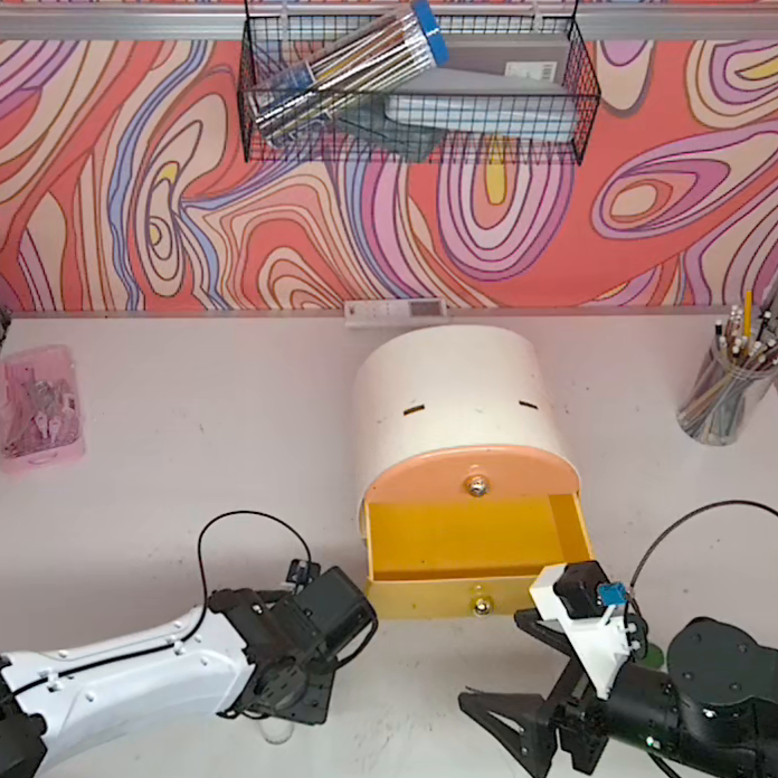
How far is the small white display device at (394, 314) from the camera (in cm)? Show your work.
Edges: (342, 316), (447, 311)
Physical size ≈ 15.6 cm
Apparent size = sqrt((447 - 342)^2 + (316 - 311)^2) = 105 px
Focal length ≈ 820 px
Depth = focal length * physical size / apparent size = 820 * 15.6 / 105 = 121.8 cm
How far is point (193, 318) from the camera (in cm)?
125.8
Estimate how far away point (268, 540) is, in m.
0.812
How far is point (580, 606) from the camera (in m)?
0.563
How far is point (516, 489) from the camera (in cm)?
81.1
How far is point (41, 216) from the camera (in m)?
1.126
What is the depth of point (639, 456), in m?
1.109
